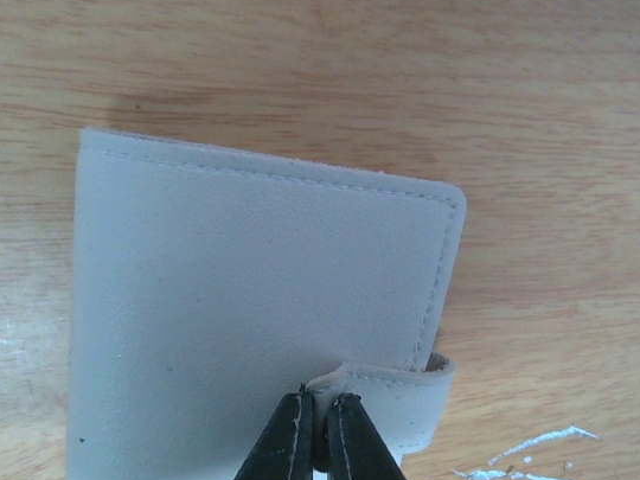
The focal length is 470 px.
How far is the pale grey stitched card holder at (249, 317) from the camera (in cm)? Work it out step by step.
Real span ≈ 7.1 cm
Edges: (71, 335), (432, 348)
Apparent span = √((432 - 71)² + (348 - 335)²) = 361 px
Distance from the camera = focal length × real span / apparent span = 470 × 7.1 / 361 = 9.2 cm
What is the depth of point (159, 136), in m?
0.092
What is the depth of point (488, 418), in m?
0.133
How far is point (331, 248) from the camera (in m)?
0.089
